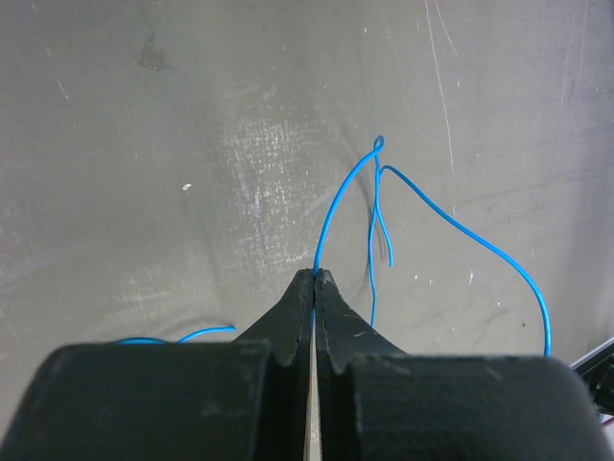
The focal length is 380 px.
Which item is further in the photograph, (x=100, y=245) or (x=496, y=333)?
(x=496, y=333)

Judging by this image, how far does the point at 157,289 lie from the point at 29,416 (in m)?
0.159

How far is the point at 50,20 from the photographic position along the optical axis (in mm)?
136

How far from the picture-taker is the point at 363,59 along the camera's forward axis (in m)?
0.200

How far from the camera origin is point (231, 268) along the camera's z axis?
196 millimetres

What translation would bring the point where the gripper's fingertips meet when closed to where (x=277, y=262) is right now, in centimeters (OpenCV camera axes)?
(-2.0, -0.2, 5.9)

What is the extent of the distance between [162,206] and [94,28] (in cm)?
7.4

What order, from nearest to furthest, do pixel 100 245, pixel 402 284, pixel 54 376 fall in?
pixel 54 376 < pixel 100 245 < pixel 402 284

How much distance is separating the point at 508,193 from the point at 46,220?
299mm

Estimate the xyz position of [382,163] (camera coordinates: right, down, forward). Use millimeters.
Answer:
(42, -40, 225)

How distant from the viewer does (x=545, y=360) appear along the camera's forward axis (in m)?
0.033

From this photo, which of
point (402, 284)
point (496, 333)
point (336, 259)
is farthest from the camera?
point (496, 333)

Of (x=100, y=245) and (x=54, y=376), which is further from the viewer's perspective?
(x=100, y=245)

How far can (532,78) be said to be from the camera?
269mm

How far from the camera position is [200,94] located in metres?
0.166

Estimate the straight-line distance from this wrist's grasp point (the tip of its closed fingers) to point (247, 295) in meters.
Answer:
0.068

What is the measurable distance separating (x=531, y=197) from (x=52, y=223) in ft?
1.079

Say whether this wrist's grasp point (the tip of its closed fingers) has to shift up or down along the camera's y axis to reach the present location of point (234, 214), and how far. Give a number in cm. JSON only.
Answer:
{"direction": "up", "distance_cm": 2.7}

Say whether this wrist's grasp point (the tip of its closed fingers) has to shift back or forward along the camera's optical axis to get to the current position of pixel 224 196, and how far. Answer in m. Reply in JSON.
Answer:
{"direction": "forward", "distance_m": 0.035}

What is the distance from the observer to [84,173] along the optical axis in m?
0.153

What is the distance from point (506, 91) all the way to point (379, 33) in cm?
11.6

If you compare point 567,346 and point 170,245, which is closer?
point 170,245

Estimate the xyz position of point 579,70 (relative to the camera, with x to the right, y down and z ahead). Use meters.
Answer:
(0.212, -0.127, 0.292)

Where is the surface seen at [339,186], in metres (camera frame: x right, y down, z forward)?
(0.016, -0.025, 0.214)

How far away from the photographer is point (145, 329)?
183 mm

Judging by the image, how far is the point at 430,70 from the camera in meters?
0.223

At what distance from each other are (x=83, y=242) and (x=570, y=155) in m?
0.364
